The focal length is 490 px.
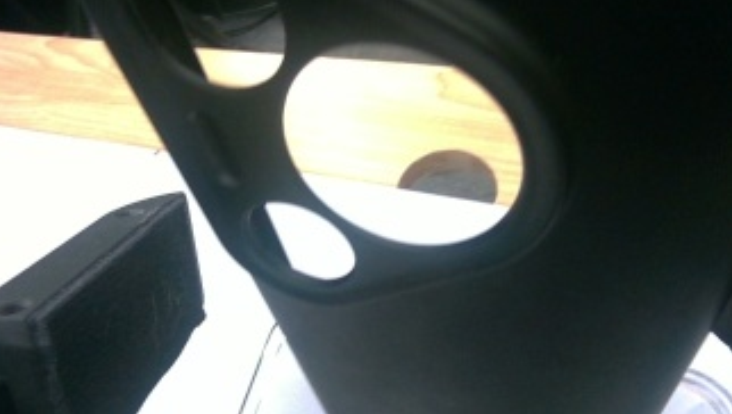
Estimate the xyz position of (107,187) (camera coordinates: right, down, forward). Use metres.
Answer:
(-0.133, -0.010, 0.268)

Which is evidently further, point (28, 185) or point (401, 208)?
point (28, 185)

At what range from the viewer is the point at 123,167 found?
10.78 inches

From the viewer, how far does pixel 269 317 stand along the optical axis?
0.201m

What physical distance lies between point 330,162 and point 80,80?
218mm

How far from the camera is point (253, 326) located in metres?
0.201

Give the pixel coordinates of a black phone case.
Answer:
(562, 228)

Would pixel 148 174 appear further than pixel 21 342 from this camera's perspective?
Yes

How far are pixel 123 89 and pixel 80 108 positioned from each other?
3.1 cm

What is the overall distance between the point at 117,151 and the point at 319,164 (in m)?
0.113

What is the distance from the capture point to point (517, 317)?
2.84 inches

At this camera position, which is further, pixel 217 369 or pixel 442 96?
pixel 442 96

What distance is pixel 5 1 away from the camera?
133.7 cm

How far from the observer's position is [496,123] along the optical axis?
0.253 m

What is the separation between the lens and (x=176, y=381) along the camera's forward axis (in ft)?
0.644

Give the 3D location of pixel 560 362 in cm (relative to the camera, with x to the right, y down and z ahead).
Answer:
(3.1, 2.5, 7.6)

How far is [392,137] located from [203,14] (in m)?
1.389

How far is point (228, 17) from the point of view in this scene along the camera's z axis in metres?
1.442
